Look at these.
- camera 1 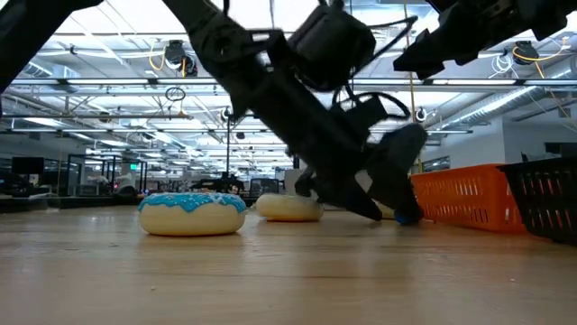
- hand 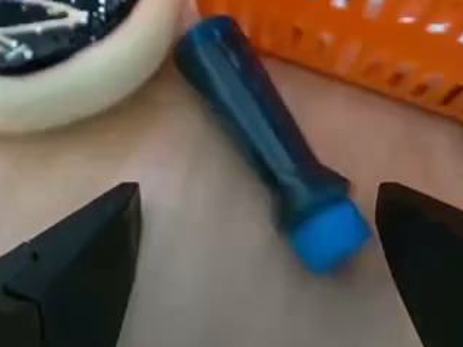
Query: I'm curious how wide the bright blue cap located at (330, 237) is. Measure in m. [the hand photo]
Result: 0.016
